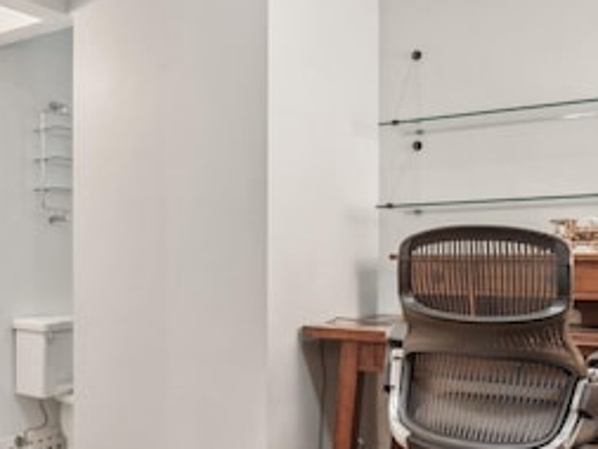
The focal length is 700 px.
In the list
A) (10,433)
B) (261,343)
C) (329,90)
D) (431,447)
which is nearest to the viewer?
(431,447)

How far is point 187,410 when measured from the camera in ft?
8.62

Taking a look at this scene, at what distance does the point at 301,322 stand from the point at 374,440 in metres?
0.87

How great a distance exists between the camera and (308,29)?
2.79 meters

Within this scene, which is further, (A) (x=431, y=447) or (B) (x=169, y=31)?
(B) (x=169, y=31)

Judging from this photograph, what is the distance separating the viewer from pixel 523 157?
2.99m

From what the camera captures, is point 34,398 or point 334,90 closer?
point 334,90

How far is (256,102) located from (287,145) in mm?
199

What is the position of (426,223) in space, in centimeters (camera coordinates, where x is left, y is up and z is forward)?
(-57, 0, 319)

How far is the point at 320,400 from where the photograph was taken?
2.81 m

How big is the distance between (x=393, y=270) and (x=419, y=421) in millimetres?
1213

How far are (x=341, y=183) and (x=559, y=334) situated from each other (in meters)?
1.33

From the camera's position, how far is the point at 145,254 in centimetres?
276

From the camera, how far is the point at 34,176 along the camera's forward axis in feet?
13.1

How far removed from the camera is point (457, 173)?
3.13 metres

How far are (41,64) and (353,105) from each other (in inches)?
78.0

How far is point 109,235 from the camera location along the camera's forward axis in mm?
2875

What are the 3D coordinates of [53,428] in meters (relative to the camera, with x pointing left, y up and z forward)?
(1.42, -1.18, 3.93)

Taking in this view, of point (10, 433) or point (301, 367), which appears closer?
point (301, 367)

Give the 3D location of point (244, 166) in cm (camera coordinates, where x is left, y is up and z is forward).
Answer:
(20, 20, 254)

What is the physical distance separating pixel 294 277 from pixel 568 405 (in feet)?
3.58

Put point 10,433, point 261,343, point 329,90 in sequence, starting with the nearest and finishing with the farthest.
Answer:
point 261,343
point 329,90
point 10,433

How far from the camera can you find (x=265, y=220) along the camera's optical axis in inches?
98.2
